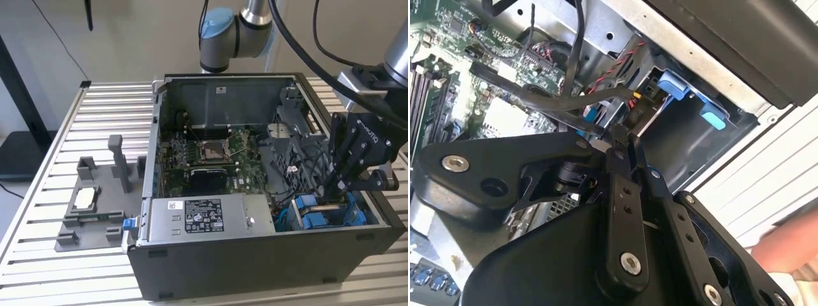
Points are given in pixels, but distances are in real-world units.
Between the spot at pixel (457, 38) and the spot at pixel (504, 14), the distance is 0.058 metres.
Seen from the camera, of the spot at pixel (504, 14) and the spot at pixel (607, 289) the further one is the spot at pixel (504, 14).
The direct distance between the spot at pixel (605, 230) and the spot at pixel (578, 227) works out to 0.009 metres.
